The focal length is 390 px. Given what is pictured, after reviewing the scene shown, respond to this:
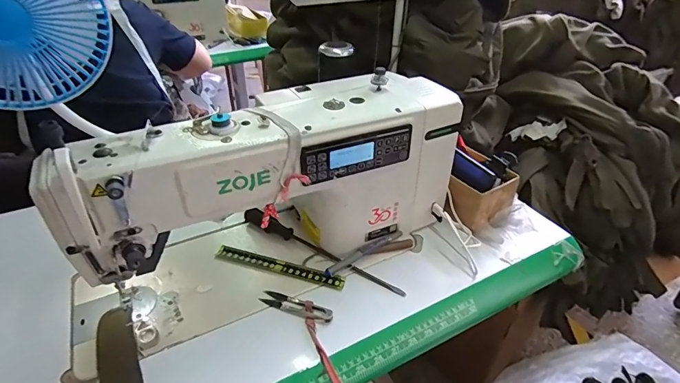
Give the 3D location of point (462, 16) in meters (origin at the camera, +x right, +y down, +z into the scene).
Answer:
(0.239, -0.339, 0.767)

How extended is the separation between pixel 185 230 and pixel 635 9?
8.729 ft

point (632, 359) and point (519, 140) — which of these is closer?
point (632, 359)

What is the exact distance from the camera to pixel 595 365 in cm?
76.1

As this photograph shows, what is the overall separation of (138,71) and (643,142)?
1.25m

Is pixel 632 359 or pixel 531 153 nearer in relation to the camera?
pixel 632 359

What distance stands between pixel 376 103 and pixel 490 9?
1.499 feet

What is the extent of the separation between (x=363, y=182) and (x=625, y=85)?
2.912ft

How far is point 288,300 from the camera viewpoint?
522 mm

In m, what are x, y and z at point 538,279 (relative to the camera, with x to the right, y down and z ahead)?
(0.300, 0.132, 0.595)

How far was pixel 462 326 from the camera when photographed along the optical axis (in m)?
0.53

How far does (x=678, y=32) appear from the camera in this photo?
81.42 inches

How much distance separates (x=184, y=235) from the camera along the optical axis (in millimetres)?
631

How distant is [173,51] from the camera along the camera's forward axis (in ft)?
3.83

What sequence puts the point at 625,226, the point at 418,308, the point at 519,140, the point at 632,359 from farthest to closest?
the point at 519,140 → the point at 625,226 → the point at 632,359 → the point at 418,308

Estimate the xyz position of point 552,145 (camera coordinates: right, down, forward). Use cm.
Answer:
(53.9, -11.6, 100.1)

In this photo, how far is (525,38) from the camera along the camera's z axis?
3.646 ft

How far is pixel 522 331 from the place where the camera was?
1004 mm

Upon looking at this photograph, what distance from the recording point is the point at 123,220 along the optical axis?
0.42m

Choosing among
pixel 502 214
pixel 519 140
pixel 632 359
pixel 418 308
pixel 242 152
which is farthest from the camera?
pixel 519 140

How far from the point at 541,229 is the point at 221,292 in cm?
50.7

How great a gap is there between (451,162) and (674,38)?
230.2 cm

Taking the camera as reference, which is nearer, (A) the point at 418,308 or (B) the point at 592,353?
(A) the point at 418,308
